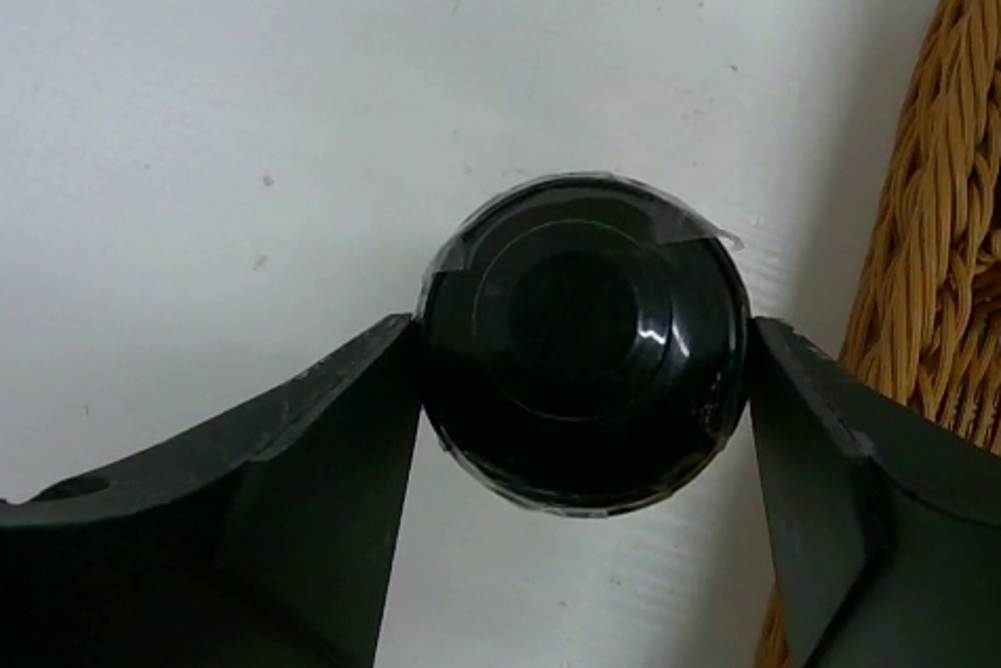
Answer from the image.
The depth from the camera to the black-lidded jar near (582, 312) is 13 cm.
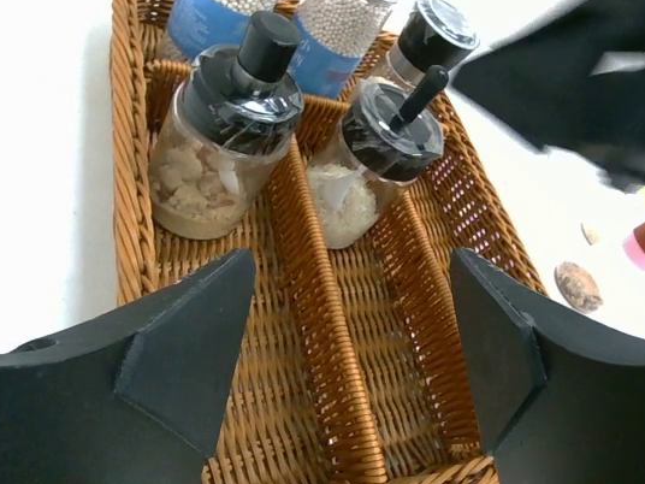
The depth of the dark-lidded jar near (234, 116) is 22 cm.
